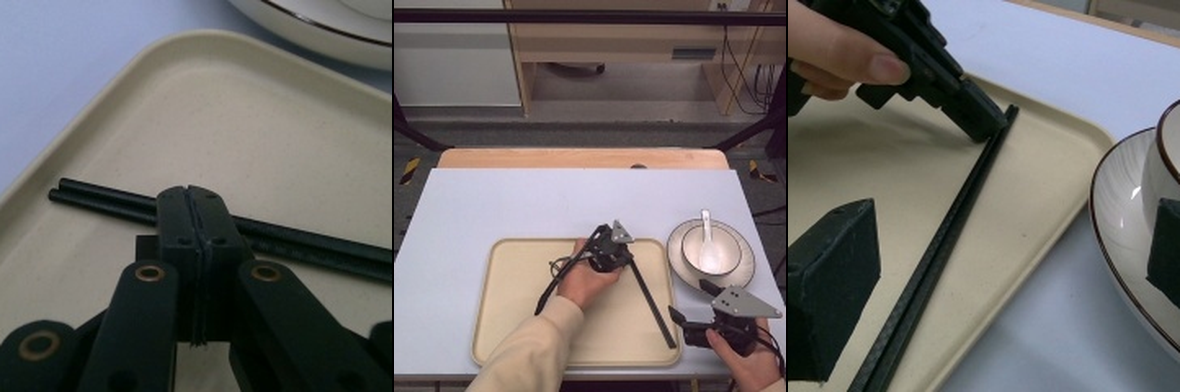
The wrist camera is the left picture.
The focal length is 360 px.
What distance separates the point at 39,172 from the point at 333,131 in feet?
0.348

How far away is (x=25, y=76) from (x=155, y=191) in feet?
0.257

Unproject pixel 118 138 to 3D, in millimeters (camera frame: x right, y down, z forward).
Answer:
(-29, -21, 128)

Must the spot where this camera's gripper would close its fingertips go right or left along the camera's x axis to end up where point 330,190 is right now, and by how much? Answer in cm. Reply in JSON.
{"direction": "right", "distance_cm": 5.1}

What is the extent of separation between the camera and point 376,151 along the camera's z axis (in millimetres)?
136

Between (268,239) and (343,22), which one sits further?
(343,22)

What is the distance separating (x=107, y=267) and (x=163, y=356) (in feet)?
0.212

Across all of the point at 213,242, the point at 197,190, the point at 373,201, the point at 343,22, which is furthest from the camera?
the point at 343,22

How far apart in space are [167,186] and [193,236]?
4.8 centimetres

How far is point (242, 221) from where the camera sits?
102mm

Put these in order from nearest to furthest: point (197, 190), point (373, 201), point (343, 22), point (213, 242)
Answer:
1. point (213, 242)
2. point (197, 190)
3. point (373, 201)
4. point (343, 22)

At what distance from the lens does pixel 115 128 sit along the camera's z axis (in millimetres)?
129

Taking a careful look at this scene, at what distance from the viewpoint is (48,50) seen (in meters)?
0.147

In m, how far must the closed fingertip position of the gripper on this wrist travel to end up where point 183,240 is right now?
0.039

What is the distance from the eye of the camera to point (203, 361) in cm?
9.5

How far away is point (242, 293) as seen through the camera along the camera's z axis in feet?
0.218

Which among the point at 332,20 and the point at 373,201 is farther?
the point at 332,20

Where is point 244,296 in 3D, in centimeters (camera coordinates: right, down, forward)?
(0.9, 1.8, 6.6)

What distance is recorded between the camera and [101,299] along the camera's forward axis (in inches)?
4.08

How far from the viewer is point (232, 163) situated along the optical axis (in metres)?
0.128

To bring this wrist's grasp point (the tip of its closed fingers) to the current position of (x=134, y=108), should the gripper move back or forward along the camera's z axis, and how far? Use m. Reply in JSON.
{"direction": "forward", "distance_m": 0.020}

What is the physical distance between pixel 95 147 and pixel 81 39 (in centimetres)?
6.0

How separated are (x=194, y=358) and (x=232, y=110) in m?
0.089

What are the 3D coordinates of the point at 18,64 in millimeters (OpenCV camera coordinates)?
(-76, -56, 143)

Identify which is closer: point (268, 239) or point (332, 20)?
point (268, 239)

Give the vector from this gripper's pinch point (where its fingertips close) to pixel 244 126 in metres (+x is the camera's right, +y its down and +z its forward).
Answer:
(0.023, -0.033, 0.022)

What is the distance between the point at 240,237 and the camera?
3.02 inches
